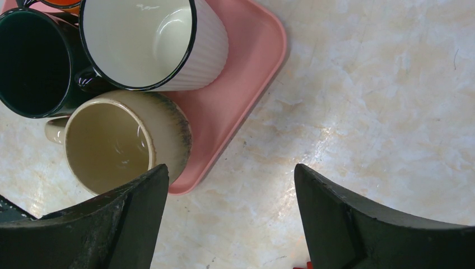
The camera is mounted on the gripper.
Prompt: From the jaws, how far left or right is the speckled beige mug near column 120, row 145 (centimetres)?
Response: 11.1 centimetres to the left

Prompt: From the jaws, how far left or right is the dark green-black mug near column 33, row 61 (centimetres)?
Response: 18.9 centimetres to the left

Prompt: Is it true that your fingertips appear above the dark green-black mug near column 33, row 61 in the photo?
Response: no

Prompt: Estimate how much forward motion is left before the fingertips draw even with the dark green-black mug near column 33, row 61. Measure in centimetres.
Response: 12.0 centimetres

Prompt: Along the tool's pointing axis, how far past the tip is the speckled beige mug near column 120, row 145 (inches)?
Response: 2.6 inches

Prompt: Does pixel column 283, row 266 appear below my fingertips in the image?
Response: yes

